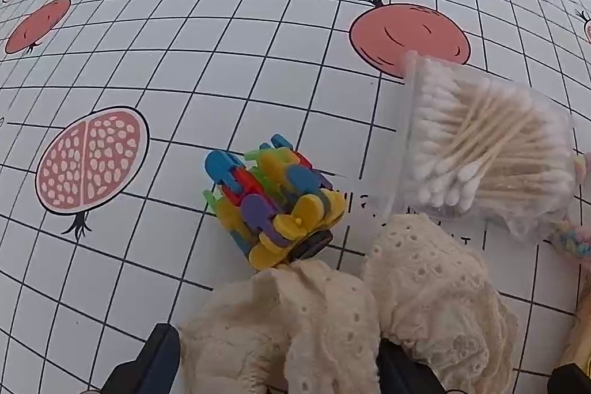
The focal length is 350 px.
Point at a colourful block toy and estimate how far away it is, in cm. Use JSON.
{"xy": [278, 209], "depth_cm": 10.9}
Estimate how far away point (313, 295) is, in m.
0.097
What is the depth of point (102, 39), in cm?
19.0
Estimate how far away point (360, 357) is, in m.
0.089
